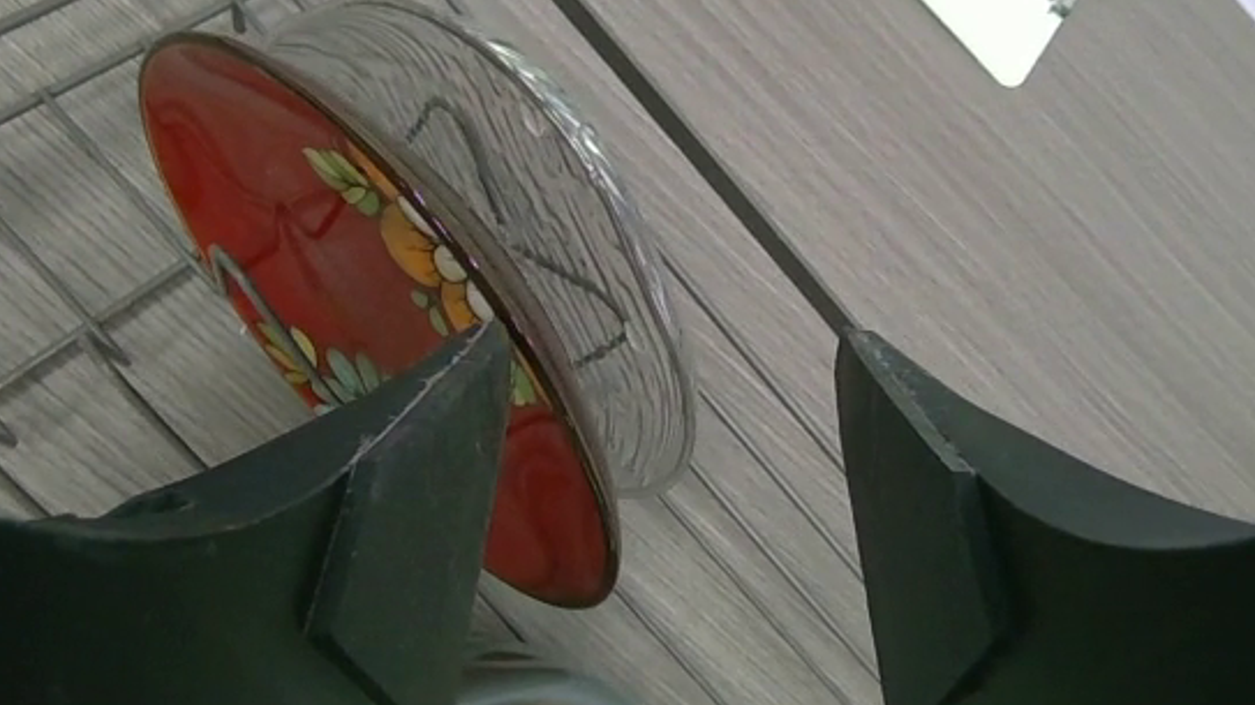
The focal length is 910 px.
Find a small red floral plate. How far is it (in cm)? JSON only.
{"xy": [361, 264], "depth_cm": 19.1}
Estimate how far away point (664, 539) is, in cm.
31.2
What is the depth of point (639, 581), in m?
0.305
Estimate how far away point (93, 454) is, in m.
0.250
